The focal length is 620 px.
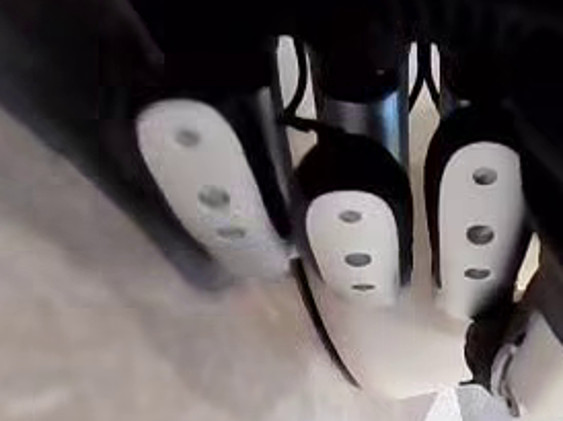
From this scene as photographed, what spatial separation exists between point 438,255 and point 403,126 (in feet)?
0.081

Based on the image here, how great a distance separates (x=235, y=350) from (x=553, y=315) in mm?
70

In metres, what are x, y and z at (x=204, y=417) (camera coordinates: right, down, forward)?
(-0.014, 0.038, 0.117)

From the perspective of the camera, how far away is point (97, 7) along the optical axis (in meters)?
0.112

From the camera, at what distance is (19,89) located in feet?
0.322

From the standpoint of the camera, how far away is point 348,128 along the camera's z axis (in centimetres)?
11.0

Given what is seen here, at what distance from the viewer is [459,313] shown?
0.393ft

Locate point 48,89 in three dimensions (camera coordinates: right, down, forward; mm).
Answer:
(-31, -16, 102)

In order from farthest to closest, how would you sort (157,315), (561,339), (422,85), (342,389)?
(342,389)
(422,85)
(157,315)
(561,339)

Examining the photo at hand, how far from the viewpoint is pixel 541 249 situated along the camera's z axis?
78mm

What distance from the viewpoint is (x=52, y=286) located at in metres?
0.103

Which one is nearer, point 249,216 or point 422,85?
point 249,216

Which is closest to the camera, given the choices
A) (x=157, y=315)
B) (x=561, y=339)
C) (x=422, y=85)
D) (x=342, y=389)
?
(x=561, y=339)

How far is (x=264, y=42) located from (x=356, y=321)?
0.314 ft

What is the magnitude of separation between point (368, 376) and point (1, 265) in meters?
0.111

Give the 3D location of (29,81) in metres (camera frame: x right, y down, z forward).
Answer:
(-0.033, -0.017, 0.100)

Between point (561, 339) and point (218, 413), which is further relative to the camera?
point (218, 413)

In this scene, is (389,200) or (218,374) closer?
(389,200)

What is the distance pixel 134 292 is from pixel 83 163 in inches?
0.80

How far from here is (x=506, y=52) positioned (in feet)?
0.221

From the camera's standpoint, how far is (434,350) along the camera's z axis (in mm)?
162

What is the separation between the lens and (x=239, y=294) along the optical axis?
0.134m
